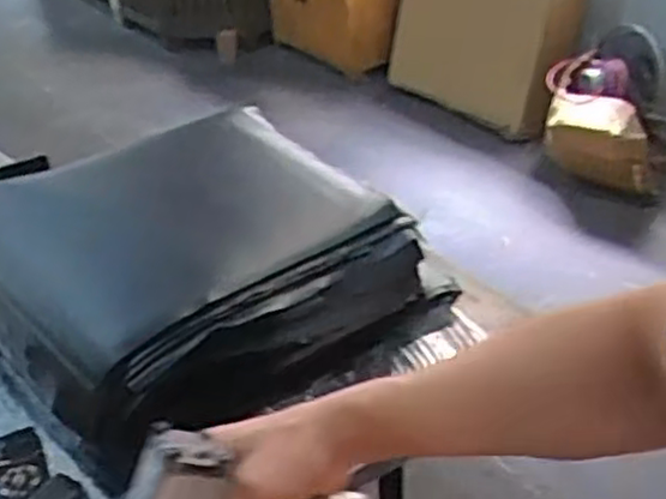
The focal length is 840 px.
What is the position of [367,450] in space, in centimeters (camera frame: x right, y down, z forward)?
(2.3, 13.2, 54.9)

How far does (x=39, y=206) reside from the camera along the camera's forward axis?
144.8 centimetres

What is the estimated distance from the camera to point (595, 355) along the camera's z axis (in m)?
0.522

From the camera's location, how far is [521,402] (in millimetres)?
532

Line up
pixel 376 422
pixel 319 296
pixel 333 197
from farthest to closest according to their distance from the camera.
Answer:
pixel 333 197 → pixel 319 296 → pixel 376 422

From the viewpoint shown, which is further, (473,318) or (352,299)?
(473,318)

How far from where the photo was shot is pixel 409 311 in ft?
4.730

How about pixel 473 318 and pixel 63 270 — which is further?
pixel 473 318

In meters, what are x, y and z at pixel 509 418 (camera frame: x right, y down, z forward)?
(0.112, 0.107, 0.535)

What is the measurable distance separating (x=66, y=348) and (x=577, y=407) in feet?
2.968

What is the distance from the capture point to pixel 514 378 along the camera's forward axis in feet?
1.743

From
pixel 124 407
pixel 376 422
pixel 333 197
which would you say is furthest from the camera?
pixel 333 197

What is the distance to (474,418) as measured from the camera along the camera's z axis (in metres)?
0.539

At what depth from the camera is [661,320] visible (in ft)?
1.679

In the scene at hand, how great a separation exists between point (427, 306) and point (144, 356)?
21.80 inches

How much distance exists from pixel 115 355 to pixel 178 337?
10.2 cm

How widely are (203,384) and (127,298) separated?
0.572 feet

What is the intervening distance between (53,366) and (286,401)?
364 mm

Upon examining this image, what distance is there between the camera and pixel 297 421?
546 mm

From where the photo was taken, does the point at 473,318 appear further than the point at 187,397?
Yes

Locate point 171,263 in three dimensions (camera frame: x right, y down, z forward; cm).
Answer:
(-24.4, 2.1, 125.6)

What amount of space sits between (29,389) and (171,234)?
0.379 m

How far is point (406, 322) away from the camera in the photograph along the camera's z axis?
143.0 cm
